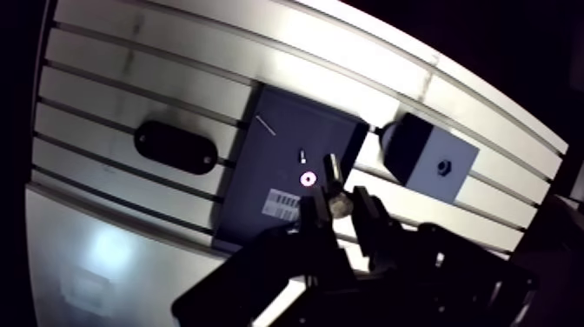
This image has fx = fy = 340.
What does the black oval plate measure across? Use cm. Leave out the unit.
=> 4.4
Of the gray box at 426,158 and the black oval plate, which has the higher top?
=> gray box
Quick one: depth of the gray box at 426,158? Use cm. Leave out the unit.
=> 33.2
